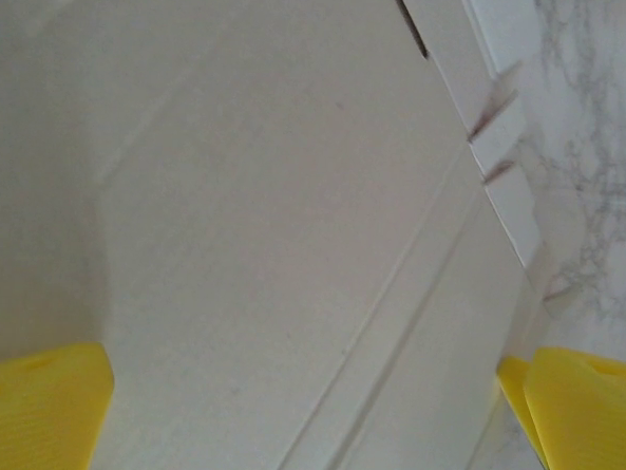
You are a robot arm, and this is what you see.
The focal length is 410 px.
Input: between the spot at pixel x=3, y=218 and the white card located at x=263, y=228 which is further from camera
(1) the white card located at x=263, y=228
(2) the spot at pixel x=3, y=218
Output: (1)
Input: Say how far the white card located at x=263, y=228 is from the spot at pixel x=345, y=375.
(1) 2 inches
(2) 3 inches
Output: (2)
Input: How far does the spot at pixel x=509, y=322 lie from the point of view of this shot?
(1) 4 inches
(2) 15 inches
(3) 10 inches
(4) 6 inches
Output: (3)
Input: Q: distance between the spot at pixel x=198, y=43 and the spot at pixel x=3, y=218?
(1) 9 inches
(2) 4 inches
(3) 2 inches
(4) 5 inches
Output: (3)
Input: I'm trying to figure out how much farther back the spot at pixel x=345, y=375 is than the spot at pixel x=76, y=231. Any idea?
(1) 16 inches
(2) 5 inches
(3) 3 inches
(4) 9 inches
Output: (3)
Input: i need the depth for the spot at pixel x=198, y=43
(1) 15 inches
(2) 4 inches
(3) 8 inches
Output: (2)
